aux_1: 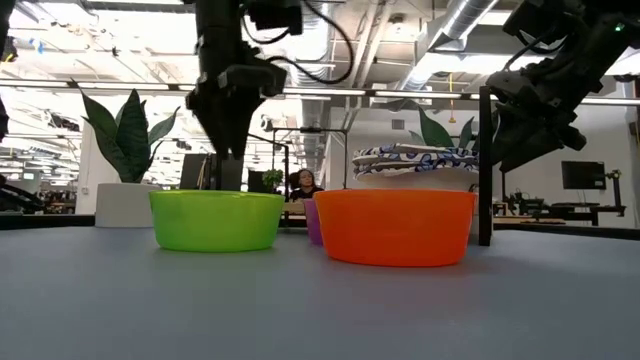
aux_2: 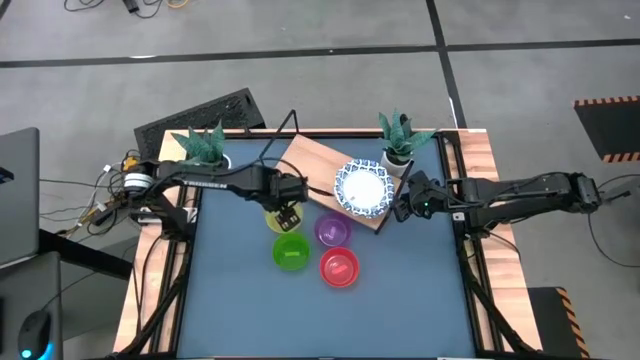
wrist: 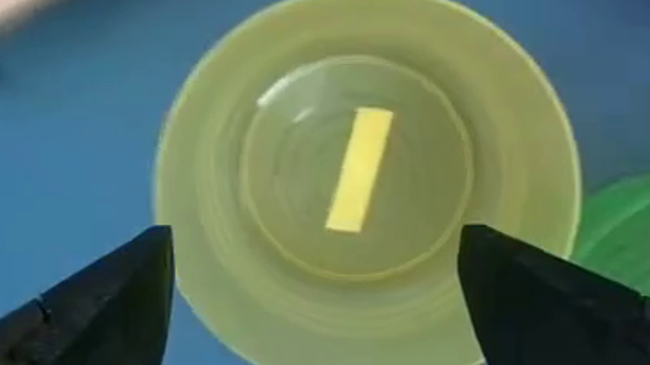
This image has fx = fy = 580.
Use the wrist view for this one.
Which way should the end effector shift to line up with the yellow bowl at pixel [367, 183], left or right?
right
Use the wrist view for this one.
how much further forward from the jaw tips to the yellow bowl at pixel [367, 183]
~0.094 m
